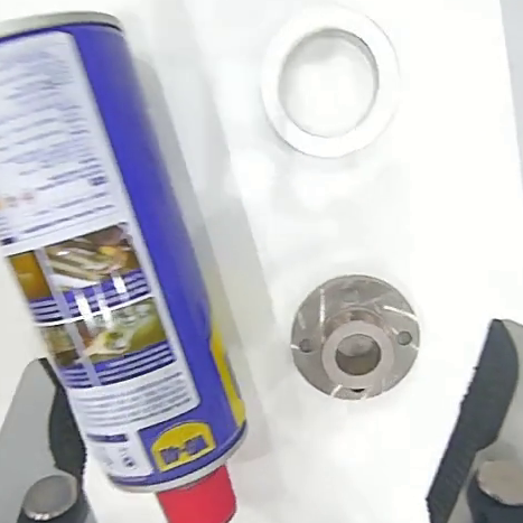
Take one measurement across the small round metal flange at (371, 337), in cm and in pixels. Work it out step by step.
True span ≈ 5.6 cm
Opposite edges: (290, 337), (420, 337)
Apparent span = 420 − 290 = 130 px
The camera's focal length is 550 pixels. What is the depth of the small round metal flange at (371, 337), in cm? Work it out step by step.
Depth = focal length × true span ÷ apparent span = 550 × 5.6 ÷ 130 = 23.7 cm
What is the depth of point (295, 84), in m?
0.208
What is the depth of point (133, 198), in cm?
17.6
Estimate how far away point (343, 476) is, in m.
0.272
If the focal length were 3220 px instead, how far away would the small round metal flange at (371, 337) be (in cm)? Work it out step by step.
Depth = focal length × true span ÷ apparent span = 3220 × 5.6 ÷ 130 = 138.7 cm
